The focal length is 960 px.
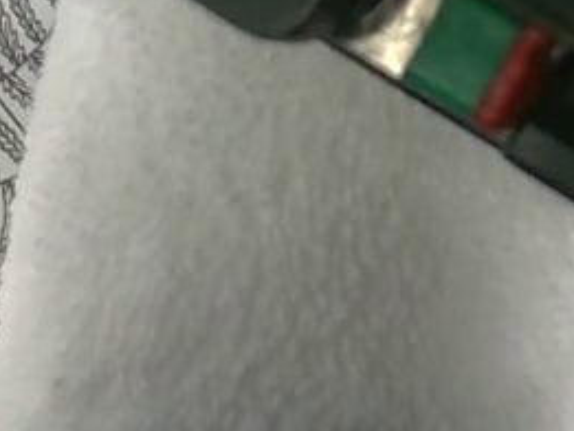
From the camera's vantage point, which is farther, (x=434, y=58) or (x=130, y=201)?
(x=130, y=201)

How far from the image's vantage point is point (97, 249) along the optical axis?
90 millimetres

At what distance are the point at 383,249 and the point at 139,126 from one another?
2.5cm

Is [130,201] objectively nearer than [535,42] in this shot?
No

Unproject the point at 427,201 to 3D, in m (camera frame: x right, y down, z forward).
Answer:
(0.012, -0.001, 0.083)

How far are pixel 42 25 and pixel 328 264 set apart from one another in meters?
0.080

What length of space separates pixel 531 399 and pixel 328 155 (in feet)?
0.093

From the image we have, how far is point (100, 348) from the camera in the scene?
89mm

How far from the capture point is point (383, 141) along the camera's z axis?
83 millimetres

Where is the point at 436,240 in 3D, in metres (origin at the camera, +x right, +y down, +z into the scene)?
(0.013, 0.002, 0.083)

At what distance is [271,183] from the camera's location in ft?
0.280

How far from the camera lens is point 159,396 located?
0.087 meters

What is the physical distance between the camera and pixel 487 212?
8.3 centimetres

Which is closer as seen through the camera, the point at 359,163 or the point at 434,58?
the point at 434,58

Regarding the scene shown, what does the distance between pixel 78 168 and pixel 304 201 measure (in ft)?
0.074

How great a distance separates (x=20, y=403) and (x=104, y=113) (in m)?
0.030

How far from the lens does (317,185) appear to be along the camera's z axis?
84 mm

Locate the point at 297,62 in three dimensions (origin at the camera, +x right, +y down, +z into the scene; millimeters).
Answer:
(1, -13, 85)

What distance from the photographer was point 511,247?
0.272 feet

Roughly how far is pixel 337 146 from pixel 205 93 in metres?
0.013

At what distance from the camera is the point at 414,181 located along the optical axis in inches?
3.27
